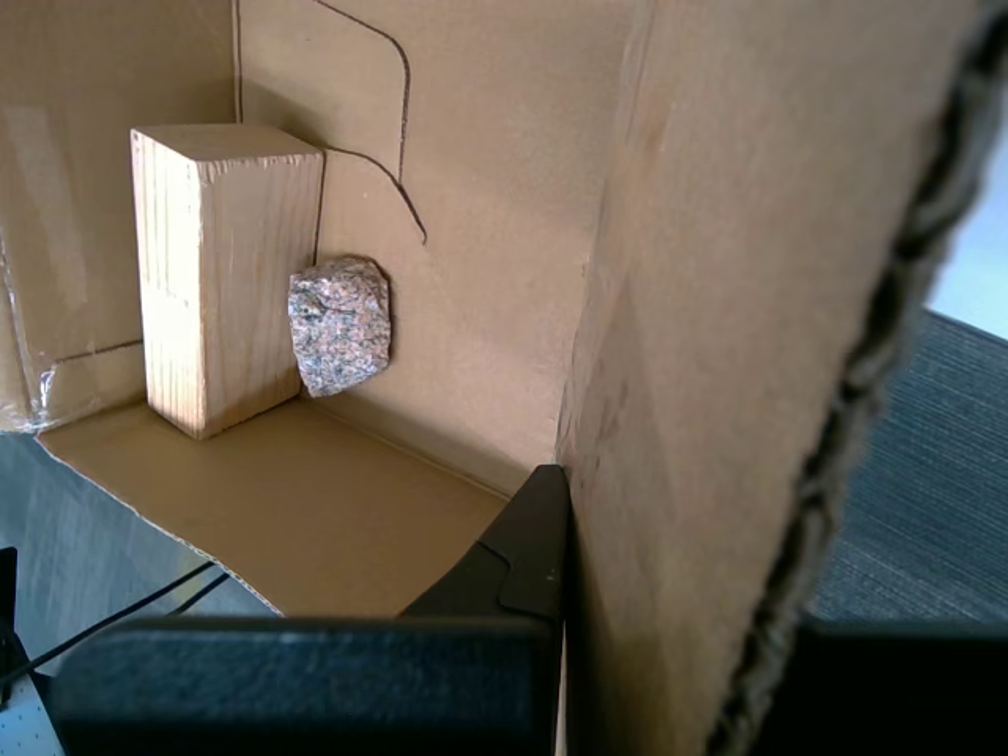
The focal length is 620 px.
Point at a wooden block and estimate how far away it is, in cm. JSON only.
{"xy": [229, 192], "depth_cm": 21.0}
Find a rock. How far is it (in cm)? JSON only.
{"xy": [337, 303], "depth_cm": 24.6}
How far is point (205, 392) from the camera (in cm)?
25.4
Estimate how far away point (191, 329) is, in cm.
23.5
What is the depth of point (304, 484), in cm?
26.7
